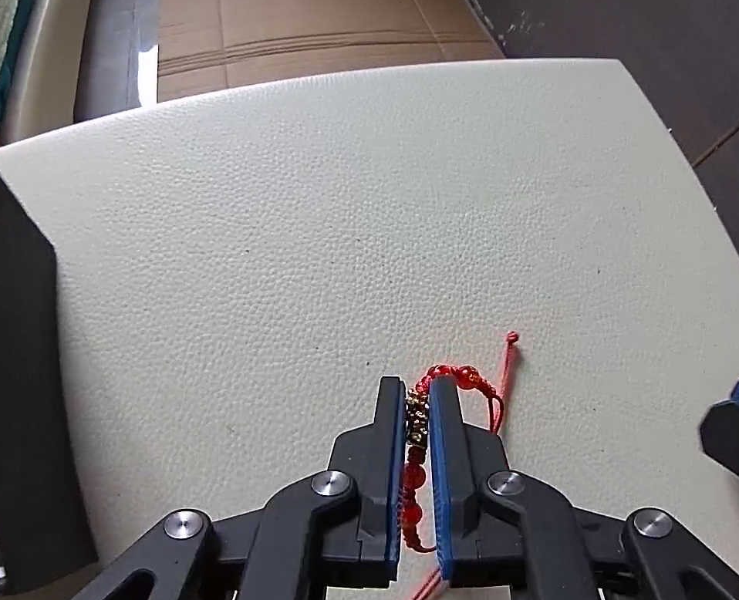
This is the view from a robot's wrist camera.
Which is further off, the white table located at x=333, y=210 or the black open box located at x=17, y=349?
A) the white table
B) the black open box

A

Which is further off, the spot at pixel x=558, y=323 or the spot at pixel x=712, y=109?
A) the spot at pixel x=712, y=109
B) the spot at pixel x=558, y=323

A

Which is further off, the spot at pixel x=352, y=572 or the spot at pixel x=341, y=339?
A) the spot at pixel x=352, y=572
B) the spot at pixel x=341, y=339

B

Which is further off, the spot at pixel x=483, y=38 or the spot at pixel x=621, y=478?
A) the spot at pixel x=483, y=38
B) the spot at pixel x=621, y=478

A

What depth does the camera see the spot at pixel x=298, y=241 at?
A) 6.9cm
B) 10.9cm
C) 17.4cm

C

